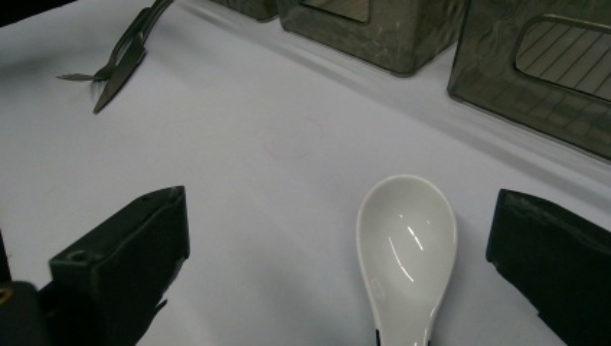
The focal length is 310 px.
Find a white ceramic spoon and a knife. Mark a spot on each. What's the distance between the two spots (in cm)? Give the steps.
White ceramic spoon: pixel (405, 224), depth ~ 14.4 cm
Knife: pixel (134, 54), depth ~ 31.3 cm
Offset in the image plane ~ 26.0 cm
Depth offset = 31.3 - 14.4 = 16.9 cm
Distance = sqrt(offset in the image plane**2 + depth offset**2) = sqrt(26.0**2 + 16.9**2) = 31.0 cm
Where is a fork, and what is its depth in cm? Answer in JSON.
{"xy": [103, 75], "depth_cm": 29.3}
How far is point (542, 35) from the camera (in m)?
0.238
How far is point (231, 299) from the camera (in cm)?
14.3
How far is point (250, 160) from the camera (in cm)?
19.8
